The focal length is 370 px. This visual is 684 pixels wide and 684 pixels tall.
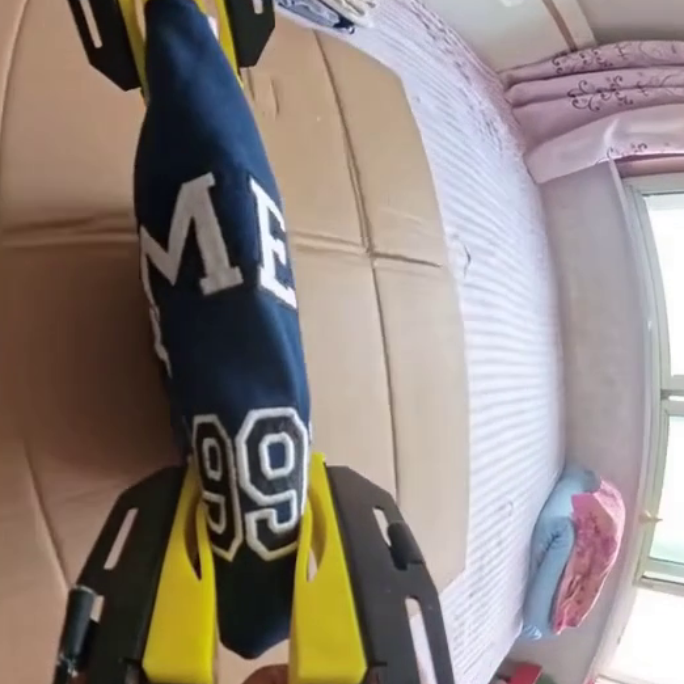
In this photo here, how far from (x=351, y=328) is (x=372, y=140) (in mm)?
427

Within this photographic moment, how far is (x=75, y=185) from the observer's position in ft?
1.04

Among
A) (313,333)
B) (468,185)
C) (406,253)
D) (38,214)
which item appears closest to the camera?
(38,214)

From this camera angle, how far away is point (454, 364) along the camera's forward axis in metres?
0.85

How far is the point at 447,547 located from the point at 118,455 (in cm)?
77.9

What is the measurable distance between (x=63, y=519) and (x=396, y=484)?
54.6 cm

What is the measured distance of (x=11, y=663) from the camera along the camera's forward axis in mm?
155

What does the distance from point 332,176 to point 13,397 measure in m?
0.57

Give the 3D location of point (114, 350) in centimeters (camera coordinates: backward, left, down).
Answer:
(-32.1, 22.0, -0.4)

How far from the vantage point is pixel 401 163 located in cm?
81.5

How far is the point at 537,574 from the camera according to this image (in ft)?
4.89

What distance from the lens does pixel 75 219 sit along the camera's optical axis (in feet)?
1.02

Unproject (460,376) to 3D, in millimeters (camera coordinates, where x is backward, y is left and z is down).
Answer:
(-873, -281, 70)

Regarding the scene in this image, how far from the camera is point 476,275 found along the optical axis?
1.08 meters

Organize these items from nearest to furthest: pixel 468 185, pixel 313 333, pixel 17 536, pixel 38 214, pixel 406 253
pixel 17 536 < pixel 38 214 < pixel 313 333 < pixel 406 253 < pixel 468 185

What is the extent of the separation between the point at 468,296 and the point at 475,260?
148 millimetres

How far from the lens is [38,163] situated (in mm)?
289

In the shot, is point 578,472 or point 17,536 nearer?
point 17,536

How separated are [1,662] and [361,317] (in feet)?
2.19

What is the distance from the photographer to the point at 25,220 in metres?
0.27

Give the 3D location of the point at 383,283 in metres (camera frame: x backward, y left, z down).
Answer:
(-0.680, -0.074, -0.105)

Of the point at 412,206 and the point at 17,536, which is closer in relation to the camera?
the point at 17,536

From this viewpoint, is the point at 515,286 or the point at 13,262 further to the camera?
the point at 515,286
